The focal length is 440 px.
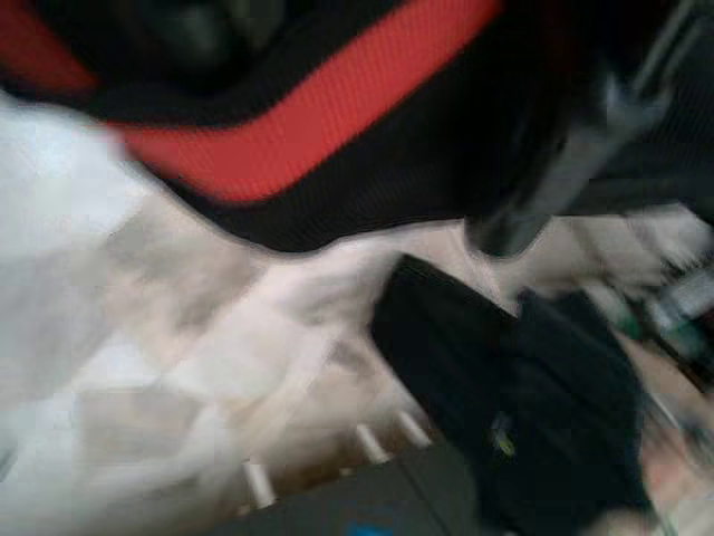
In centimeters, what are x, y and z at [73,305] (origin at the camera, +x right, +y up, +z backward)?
(-52.3, -5.5, -81.7)

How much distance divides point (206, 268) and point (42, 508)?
2.180 feet

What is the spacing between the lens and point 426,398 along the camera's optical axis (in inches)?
38.70

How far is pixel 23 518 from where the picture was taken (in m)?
0.970

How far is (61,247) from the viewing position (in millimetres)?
761

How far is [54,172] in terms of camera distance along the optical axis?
0.691 metres

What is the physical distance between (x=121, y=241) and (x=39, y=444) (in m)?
0.480

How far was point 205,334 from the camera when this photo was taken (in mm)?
976

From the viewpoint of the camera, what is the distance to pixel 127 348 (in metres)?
0.901

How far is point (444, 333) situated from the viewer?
92.4 centimetres

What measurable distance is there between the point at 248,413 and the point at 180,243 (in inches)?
21.16

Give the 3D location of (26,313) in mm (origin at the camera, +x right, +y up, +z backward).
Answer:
(-590, -67, -791)

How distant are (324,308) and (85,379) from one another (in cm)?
53.7

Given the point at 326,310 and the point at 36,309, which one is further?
the point at 326,310

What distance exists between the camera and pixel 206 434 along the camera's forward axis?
3.721 feet
